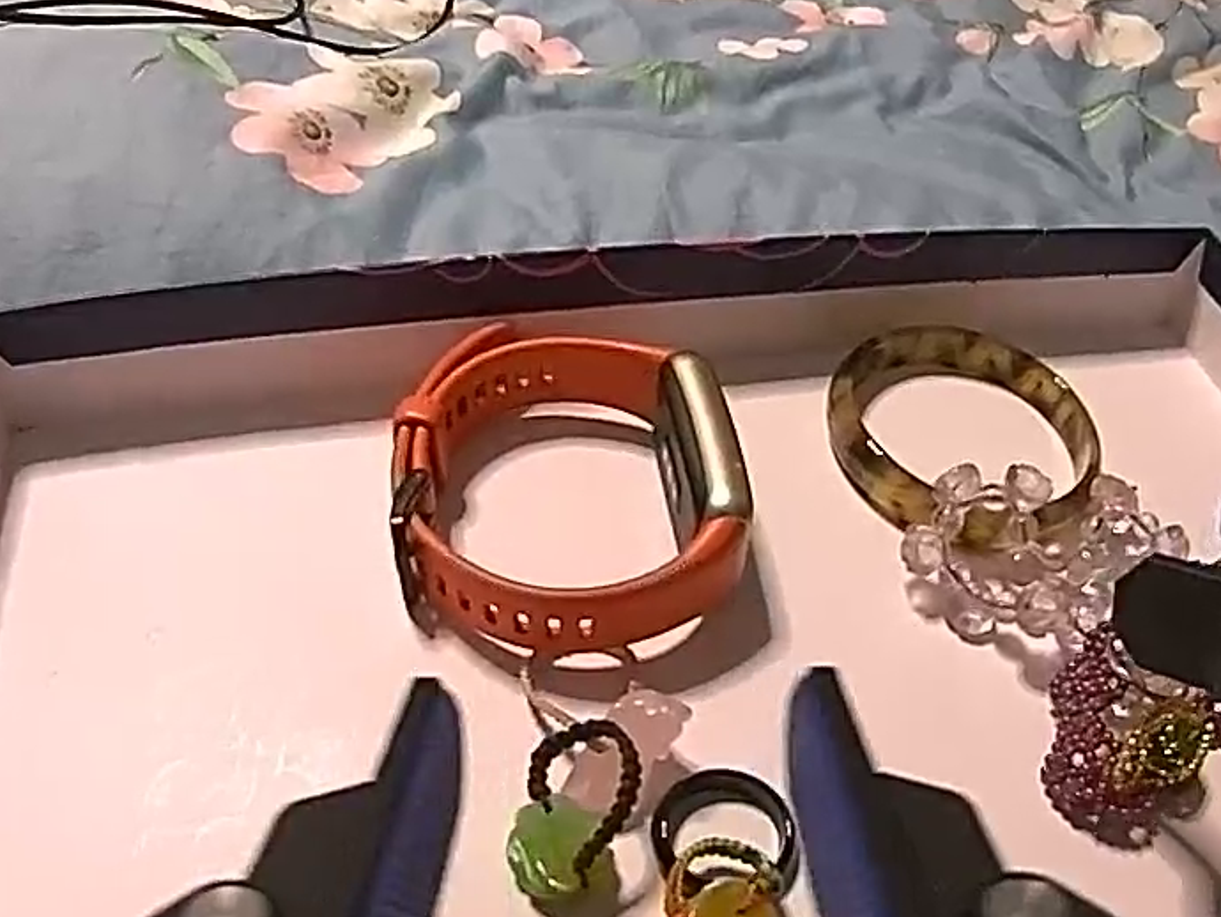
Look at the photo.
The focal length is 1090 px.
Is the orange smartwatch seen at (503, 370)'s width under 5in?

yes

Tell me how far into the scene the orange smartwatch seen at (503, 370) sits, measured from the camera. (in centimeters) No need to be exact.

21cm

